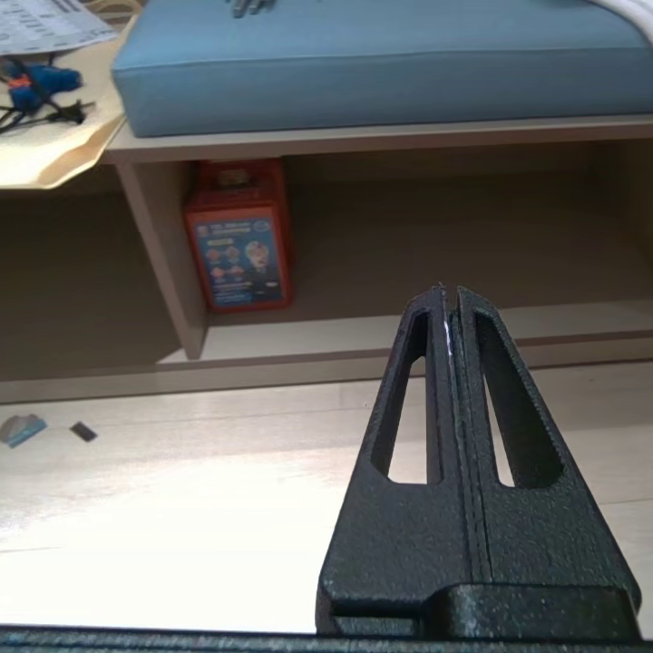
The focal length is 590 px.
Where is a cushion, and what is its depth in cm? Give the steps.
Position in the image: (404, 53)
Endpoints: (112, 70), (650, 45)
Span in the image = √((650 - 112)² + (70 - 45)²) = 539 px
Physical span ≈ 59.1 cm
Distance from the camera = focal length × physical span / span in the image = 590 × 59.1 / 539 = 64.7 cm
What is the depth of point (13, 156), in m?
0.622
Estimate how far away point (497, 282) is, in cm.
102.6
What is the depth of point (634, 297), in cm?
100.1
